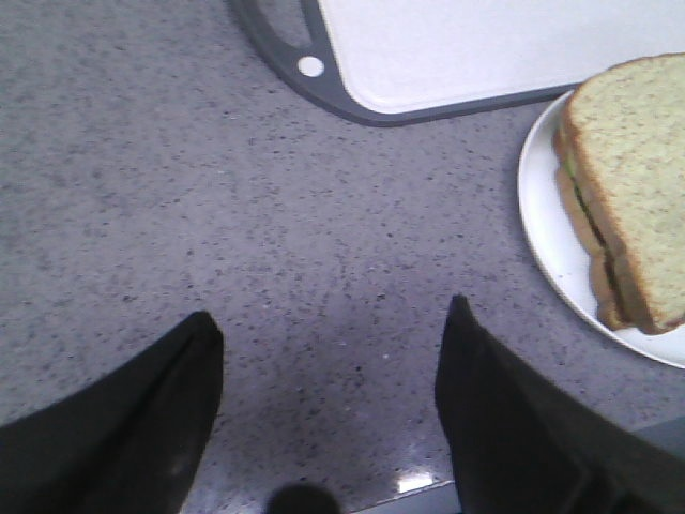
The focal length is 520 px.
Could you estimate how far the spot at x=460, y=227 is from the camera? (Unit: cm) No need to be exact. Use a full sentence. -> The z-distance from the camera to the spot at x=460, y=227 is 31 cm.
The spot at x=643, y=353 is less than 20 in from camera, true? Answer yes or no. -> yes
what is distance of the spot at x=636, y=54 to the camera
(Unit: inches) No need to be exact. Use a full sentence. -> Seen from the camera, the spot at x=636, y=54 lies at a depth of 14 in.
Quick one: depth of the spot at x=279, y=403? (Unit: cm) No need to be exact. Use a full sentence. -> The spot at x=279, y=403 lies at roughly 27 cm from the camera.
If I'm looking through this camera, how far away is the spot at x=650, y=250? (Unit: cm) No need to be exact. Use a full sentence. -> The distance between the lens and the spot at x=650, y=250 is 26 cm.
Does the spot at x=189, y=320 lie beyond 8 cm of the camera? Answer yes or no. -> yes
